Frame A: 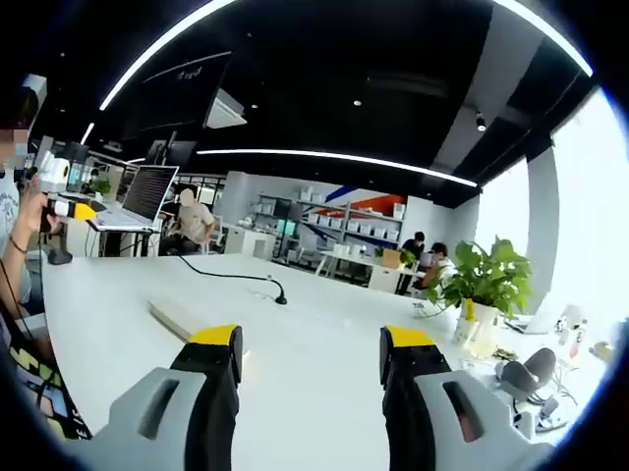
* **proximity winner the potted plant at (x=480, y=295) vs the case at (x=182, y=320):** the case
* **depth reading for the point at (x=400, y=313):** 28.3 inches
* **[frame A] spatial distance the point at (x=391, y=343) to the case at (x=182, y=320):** 14.1 inches
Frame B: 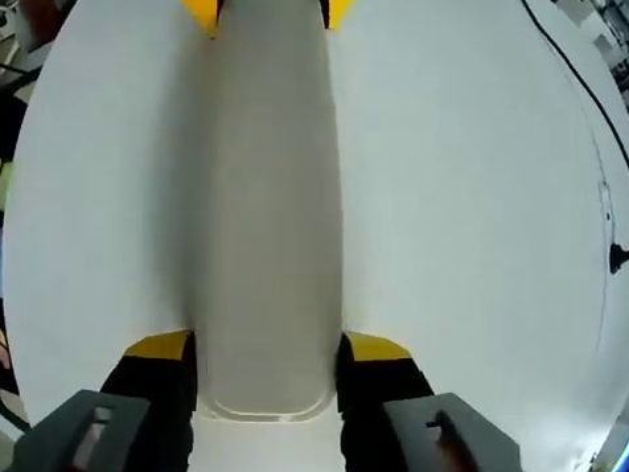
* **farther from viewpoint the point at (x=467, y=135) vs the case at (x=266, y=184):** the point at (x=467, y=135)
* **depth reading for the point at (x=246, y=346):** 3.5 inches
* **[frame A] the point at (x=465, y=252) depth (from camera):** 22.9 inches
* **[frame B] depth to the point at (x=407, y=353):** 3.5 inches
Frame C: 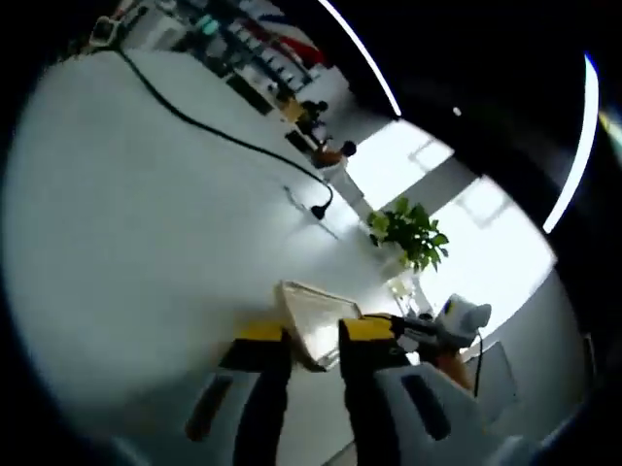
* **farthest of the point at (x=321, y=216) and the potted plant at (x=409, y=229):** the potted plant at (x=409, y=229)
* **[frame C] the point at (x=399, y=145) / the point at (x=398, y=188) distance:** 41.9 inches
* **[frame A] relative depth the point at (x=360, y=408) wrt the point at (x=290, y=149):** -149.0 inches
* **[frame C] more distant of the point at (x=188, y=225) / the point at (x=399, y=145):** the point at (x=399, y=145)
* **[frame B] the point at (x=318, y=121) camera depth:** 4.0 inches
